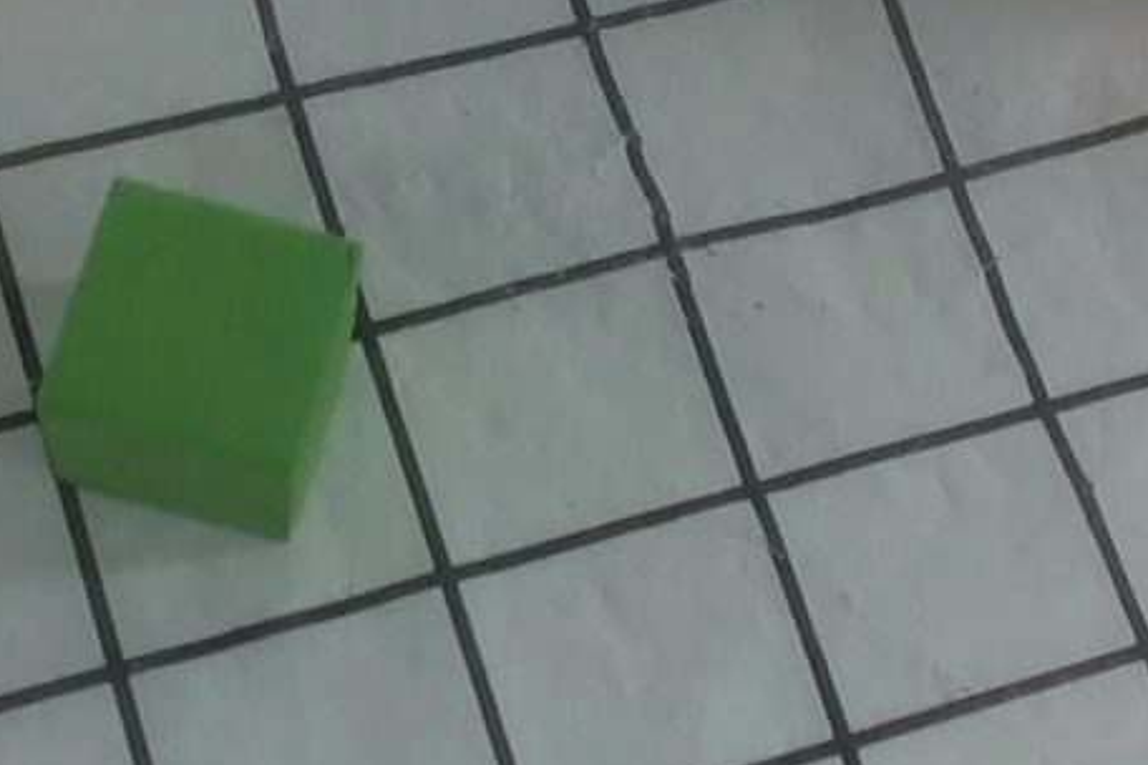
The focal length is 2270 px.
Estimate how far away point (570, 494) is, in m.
0.338
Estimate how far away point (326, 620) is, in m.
0.325
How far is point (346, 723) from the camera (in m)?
0.320
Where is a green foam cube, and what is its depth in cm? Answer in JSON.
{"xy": [202, 356], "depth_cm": 29.7}
